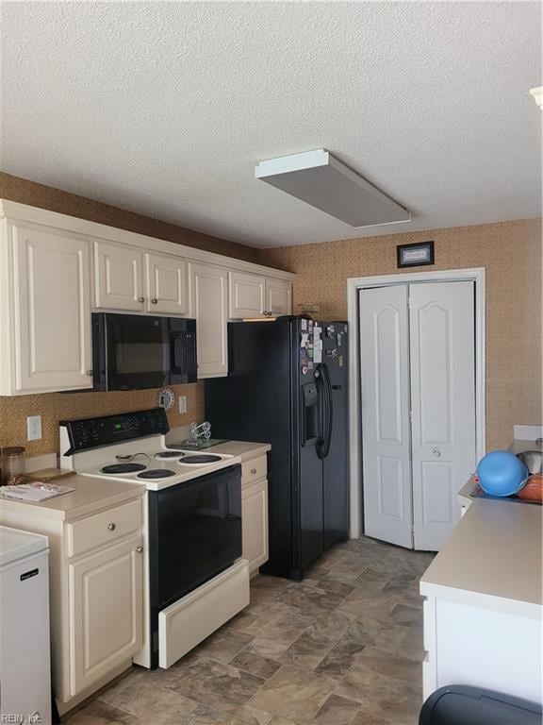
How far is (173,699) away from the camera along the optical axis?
2350 mm

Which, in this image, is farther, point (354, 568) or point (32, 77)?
point (354, 568)

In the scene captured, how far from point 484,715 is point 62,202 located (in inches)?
111

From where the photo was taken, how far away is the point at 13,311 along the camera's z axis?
89.4 inches

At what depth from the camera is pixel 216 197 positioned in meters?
3.04

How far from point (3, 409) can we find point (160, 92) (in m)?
1.60

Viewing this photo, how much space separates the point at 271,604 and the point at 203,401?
4.67ft

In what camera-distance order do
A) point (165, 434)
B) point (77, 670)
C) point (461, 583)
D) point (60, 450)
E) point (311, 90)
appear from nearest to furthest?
point (461, 583) < point (311, 90) < point (77, 670) < point (60, 450) < point (165, 434)

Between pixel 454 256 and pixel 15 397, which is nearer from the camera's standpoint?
pixel 15 397

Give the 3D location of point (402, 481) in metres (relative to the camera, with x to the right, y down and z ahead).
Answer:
(0.99, 0.90, 4.13)

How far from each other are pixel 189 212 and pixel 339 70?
1848 mm

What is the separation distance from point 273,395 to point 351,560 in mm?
1353

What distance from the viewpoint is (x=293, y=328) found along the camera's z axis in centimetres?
352

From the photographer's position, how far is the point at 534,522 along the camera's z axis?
1981 mm

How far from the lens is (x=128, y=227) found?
3.32m

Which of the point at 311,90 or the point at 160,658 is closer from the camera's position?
the point at 311,90

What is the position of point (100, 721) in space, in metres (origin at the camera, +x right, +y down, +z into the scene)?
(-0.69, 1.45, 2.21)

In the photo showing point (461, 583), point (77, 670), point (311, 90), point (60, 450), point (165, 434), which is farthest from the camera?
point (165, 434)

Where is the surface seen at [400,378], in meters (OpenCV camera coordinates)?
(0.97, 0.12, 4.11)

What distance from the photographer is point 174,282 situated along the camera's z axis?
10.3ft

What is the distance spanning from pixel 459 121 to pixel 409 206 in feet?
4.01

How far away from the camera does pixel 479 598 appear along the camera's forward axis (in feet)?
4.63

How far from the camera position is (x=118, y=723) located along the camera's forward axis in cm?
220
